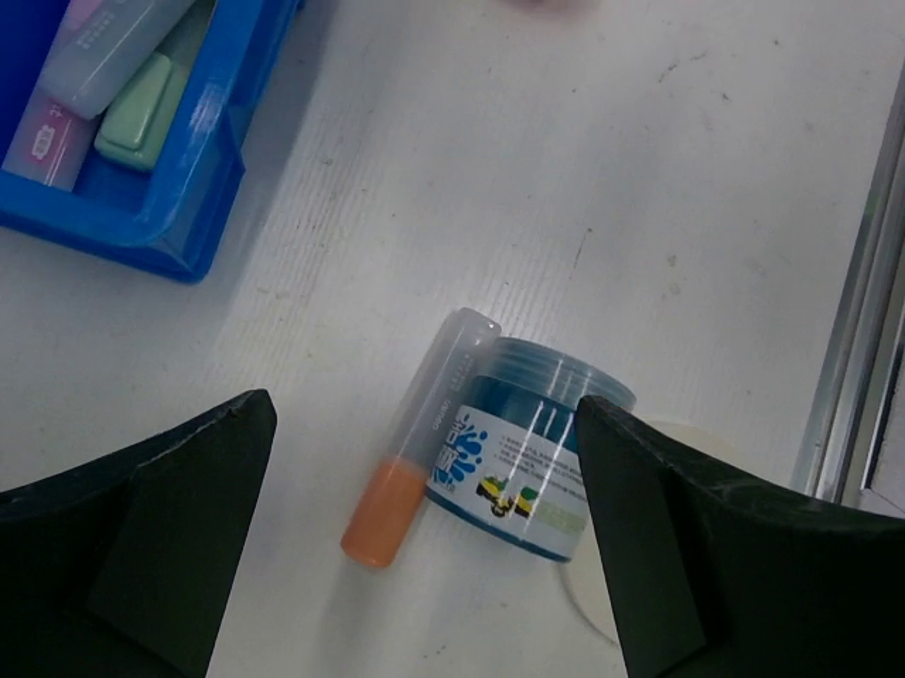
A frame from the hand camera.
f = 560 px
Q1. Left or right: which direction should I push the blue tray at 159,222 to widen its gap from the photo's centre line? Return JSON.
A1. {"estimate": "left"}

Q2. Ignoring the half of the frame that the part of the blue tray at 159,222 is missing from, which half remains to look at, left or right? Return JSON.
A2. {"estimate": "left"}

